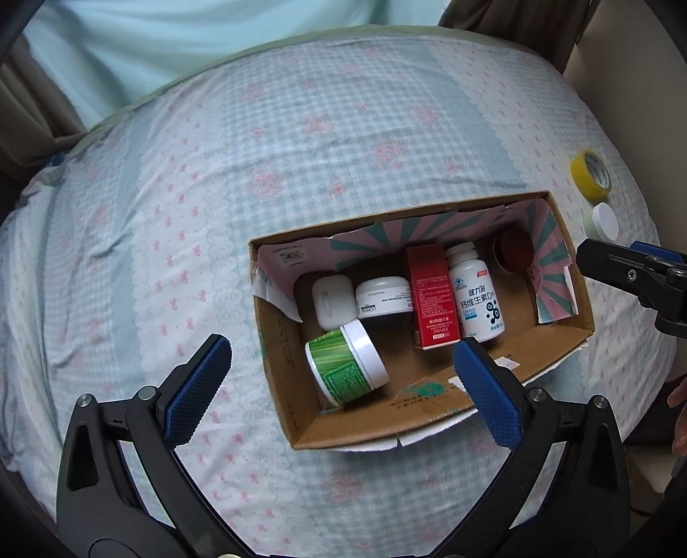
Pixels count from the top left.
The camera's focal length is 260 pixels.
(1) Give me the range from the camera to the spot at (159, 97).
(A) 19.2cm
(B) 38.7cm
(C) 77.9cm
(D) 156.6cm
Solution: B
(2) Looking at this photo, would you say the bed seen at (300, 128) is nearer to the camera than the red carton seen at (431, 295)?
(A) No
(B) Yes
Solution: A
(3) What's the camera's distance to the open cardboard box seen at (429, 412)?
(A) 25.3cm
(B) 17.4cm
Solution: B
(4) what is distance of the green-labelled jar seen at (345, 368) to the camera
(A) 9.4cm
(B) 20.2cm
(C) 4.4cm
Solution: B
